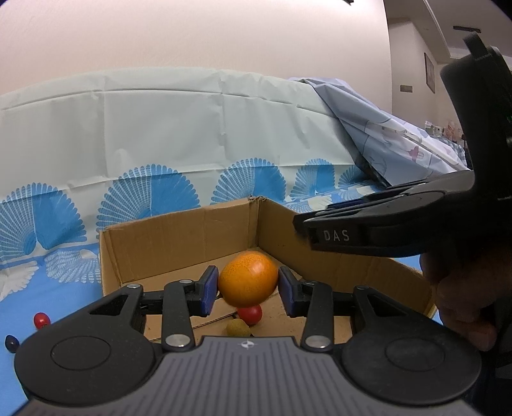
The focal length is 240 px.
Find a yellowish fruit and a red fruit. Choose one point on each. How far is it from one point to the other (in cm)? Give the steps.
Yellowish fruit: pixel (248, 279), depth ≈ 12.8 cm
Red fruit: pixel (251, 315), depth ≈ 28.3 cm
Difference across the image ≈ 9.2 cm
Depth difference = 28.3 - 12.8 = 15.5 cm
Straight-line distance = sqrt(difference across the image^2 + depth difference^2) = sqrt(9.2^2 + 15.5^2) = 18.0 cm
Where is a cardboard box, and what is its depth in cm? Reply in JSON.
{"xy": [153, 252], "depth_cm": 35.8}
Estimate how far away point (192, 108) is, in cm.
57.5
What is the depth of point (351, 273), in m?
0.29
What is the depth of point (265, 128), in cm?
71.7
